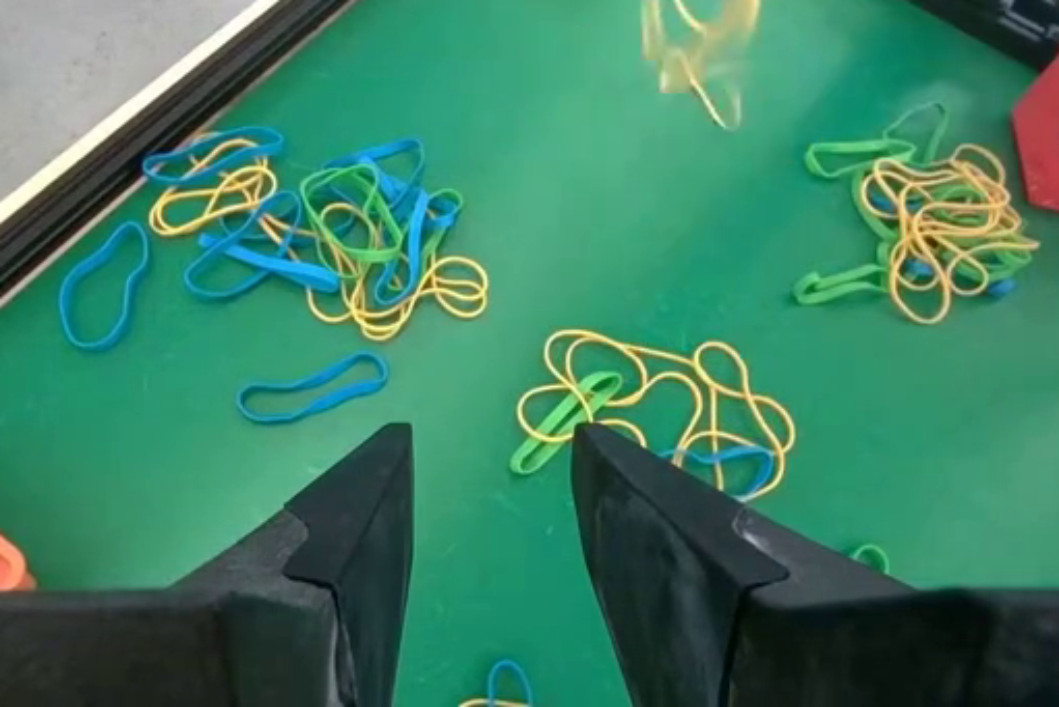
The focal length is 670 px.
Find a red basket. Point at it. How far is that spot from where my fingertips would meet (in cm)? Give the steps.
Where the fingertips would meet: at (493, 457), depth ≈ 11.0 cm
Red basket: at (1053, 106), depth ≈ 45.8 cm
Forward = object depth - fingertip depth = 45.8 - 11.0 = 34.8 cm
Right of the fingertips ≈ 41.9 cm
Down from the fingertips ≈ -18.0 cm
Distance = √(forward² + right² + down²) = √(34.8² + 41.9² + (-18.0)²) = 57.4 cm
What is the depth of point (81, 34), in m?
1.463
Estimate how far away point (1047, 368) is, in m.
0.414
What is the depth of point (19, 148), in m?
1.334
